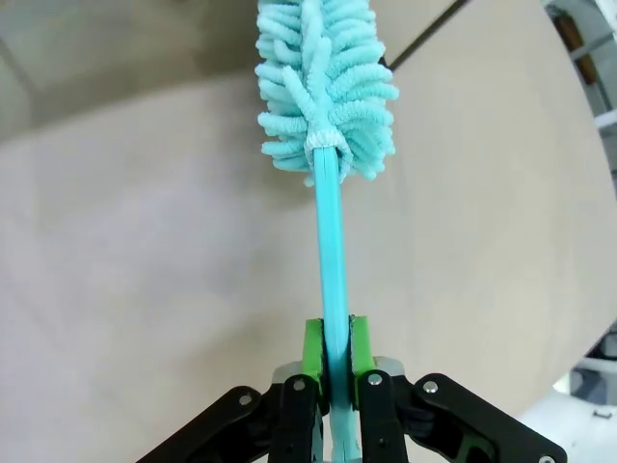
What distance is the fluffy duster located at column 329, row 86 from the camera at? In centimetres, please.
13.7 centimetres
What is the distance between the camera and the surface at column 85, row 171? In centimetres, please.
21.5 centimetres
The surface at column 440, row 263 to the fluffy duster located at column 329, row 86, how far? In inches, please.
8.3 inches
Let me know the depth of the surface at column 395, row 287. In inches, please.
11.0 inches
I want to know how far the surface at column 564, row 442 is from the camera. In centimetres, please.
37.3 centimetres
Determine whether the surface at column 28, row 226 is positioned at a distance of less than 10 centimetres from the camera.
Nope
